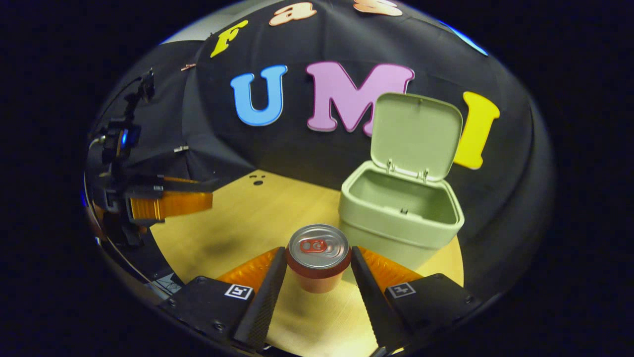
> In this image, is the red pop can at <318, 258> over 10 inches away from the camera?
No
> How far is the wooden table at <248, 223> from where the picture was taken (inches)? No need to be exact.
20
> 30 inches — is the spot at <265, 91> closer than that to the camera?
Yes
